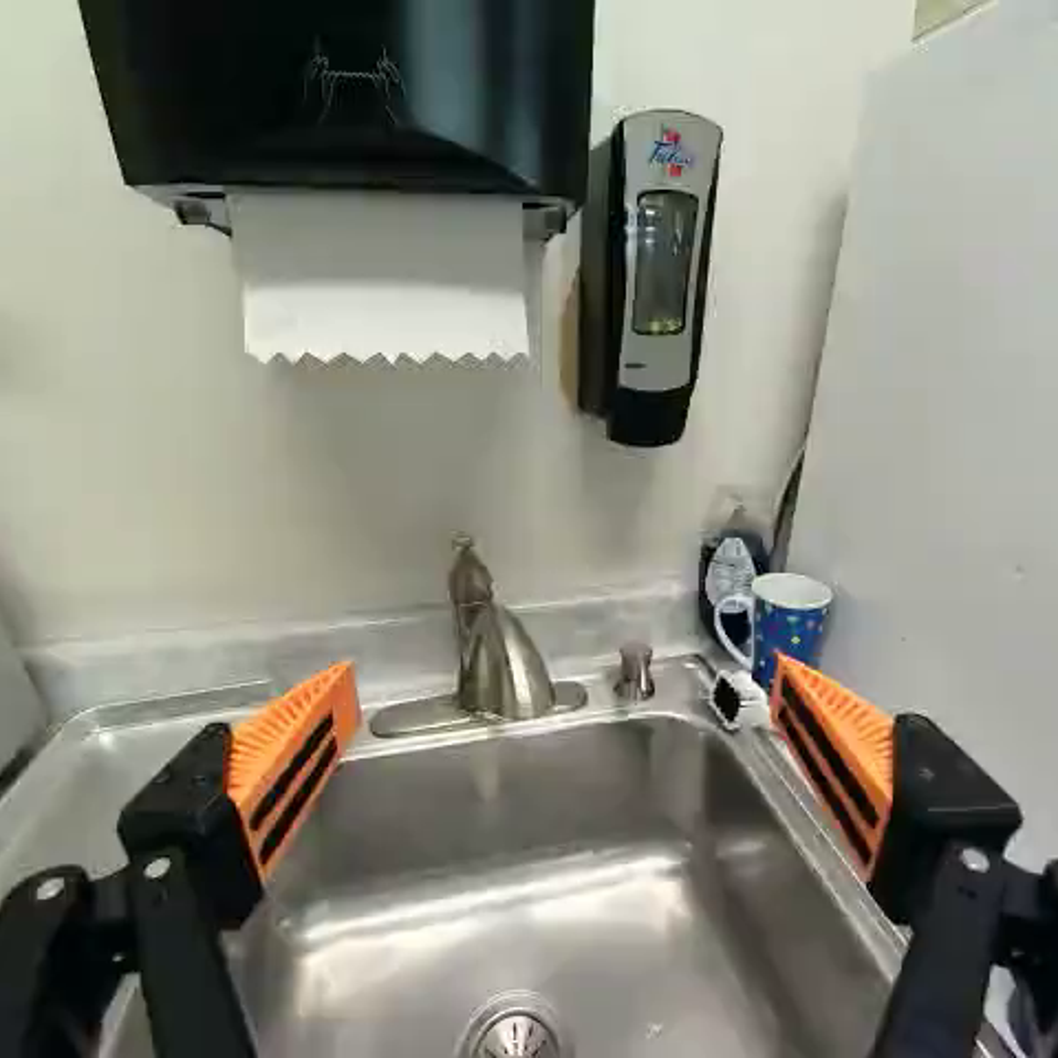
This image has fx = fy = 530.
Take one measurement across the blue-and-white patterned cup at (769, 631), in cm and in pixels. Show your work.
Real size ≈ 14.3 cm
Opposite edges: (733, 656), (830, 591)
Apparent size = sqrt((830 - 733)^2 + (656 - 591)^2) = 117 px
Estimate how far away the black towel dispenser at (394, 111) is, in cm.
31.5
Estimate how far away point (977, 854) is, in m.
0.105
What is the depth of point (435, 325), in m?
0.386
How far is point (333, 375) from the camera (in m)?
0.560
